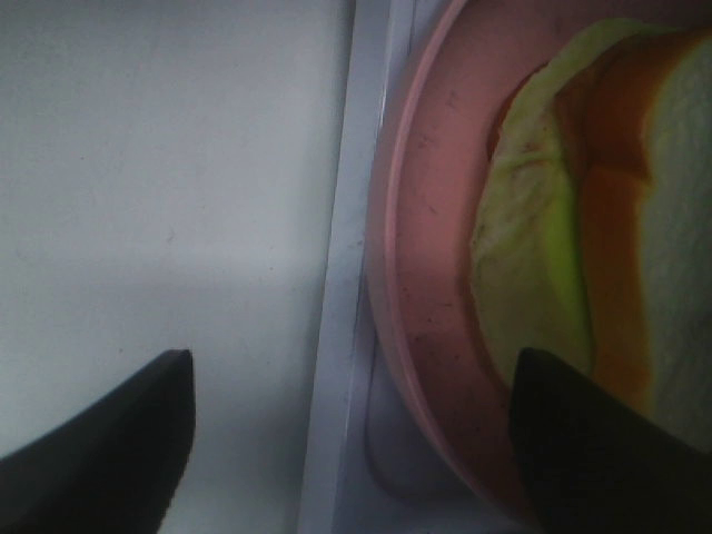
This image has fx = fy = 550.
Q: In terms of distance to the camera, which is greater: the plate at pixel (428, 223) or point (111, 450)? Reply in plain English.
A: the plate at pixel (428, 223)
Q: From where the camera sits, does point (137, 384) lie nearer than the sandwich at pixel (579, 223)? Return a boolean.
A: true
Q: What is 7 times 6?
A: 42
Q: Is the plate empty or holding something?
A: The plate is holding food.
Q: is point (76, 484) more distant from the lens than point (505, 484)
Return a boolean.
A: false
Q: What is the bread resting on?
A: A pink plate
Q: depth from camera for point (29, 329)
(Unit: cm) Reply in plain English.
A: It's roughly 18.5 cm from the lens.
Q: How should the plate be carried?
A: Keep it level so the food doesn't slide off
